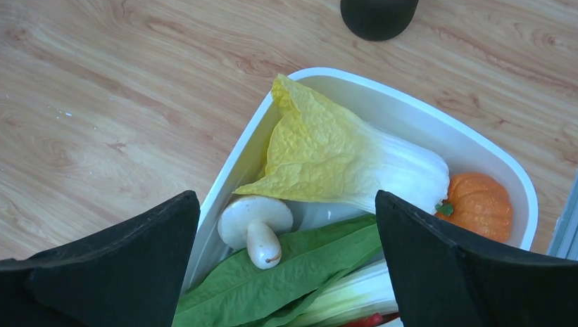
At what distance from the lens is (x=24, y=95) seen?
368 millimetres

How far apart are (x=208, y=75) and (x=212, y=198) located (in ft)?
0.565

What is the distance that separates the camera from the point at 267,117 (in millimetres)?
287

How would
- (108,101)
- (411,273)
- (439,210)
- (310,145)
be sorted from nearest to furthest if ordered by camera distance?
(411,273) → (310,145) → (439,210) → (108,101)

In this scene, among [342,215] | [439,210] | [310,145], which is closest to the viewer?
[310,145]

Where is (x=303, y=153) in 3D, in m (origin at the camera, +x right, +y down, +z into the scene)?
(0.012, -0.008, 0.248)

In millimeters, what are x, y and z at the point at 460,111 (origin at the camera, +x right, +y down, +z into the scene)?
(207, -63, 362)

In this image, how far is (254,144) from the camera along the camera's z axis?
288 millimetres

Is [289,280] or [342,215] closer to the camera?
[289,280]

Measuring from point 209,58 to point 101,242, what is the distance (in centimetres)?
32.9

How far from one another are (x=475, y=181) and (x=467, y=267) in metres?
0.256

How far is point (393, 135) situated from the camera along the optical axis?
320mm

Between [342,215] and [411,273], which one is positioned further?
[342,215]

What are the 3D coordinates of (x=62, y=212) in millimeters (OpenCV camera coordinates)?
(-267, 58, 352)

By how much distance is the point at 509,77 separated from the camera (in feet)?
1.199

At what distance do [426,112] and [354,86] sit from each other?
0.072 meters

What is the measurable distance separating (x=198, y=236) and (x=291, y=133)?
129 millimetres

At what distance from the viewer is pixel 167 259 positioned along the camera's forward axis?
0.112m

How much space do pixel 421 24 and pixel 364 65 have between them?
0.090m

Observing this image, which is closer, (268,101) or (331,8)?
(268,101)

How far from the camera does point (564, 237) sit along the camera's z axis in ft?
1.172

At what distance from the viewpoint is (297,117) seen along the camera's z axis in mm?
244

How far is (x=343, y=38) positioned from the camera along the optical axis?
1.223 ft
